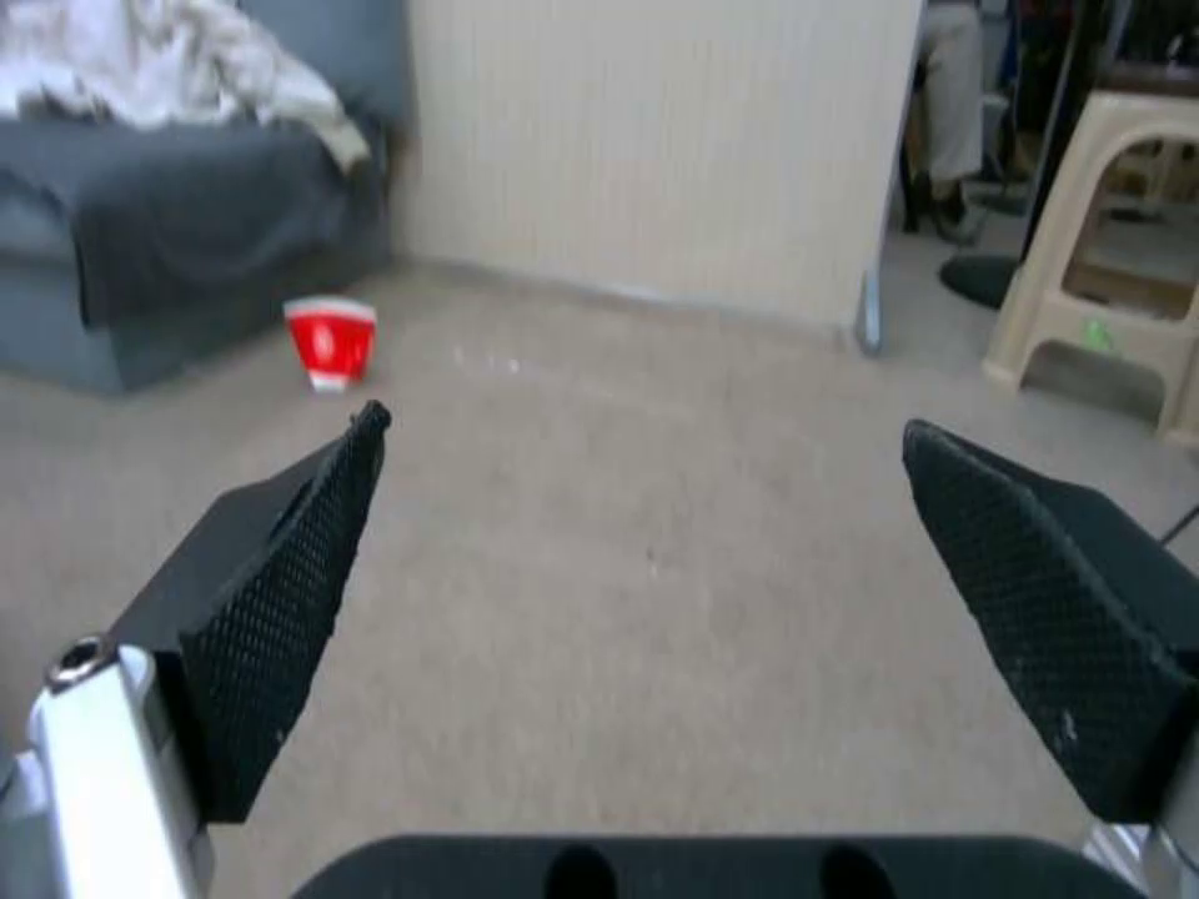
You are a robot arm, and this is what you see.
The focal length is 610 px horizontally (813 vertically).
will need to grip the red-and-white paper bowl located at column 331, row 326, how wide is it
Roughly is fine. Approximately 13 cm.
